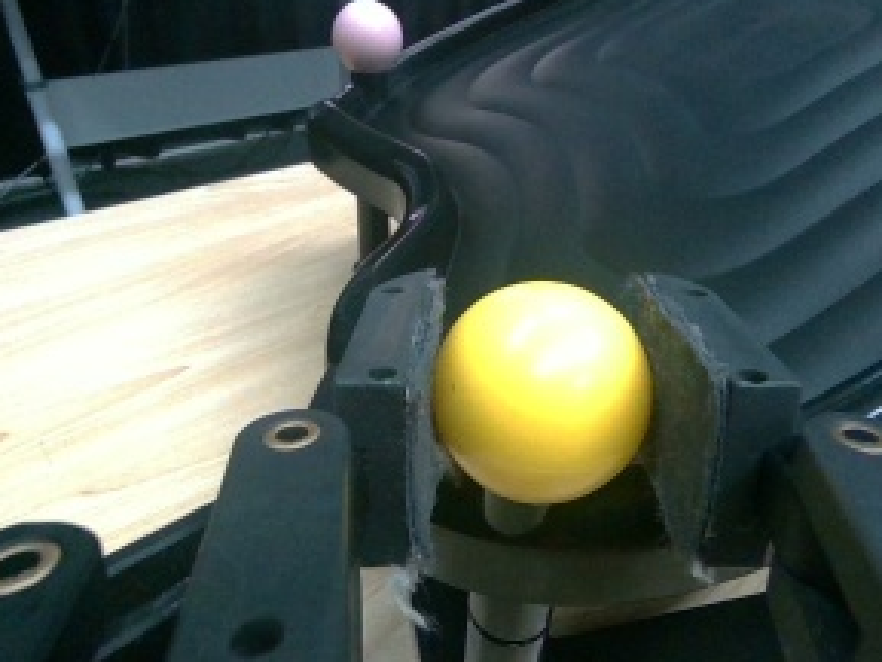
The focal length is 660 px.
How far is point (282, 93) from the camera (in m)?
1.704
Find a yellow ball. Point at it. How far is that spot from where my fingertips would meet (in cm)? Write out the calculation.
Where the fingertips would meet: pixel (537, 346), depth ≈ 11.2 cm
Yellow ball: pixel (541, 407), depth ≈ 8.3 cm
Forward = object depth - fingertip depth = 8.3 - 11.2 = -2.9 cm
Right of the fingertips ≈ -0.2 cm
Down from the fingertips ≈ 0.6 cm
Total distance = √(forward² + right² + down²) = √((-2.9)² + (-0.2)² + 0.6²) = 3.0 cm
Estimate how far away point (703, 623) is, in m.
0.198
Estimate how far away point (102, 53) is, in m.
1.668
